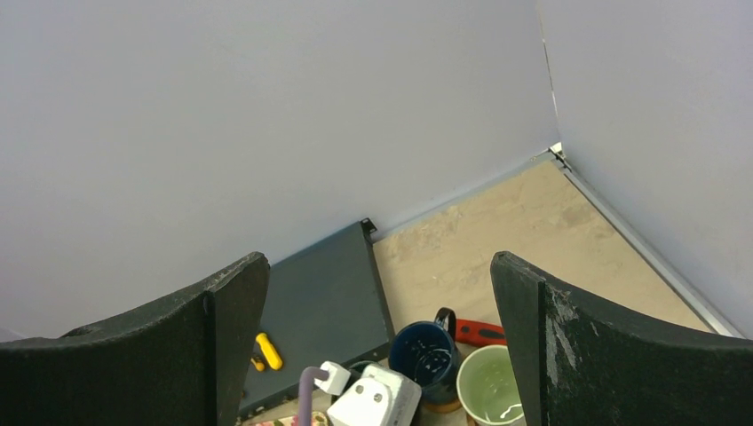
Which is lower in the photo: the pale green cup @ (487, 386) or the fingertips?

The pale green cup @ (487, 386) is lower in the photo.

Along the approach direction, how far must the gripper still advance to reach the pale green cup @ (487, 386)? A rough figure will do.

Still 2 inches.

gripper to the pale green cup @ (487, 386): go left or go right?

right

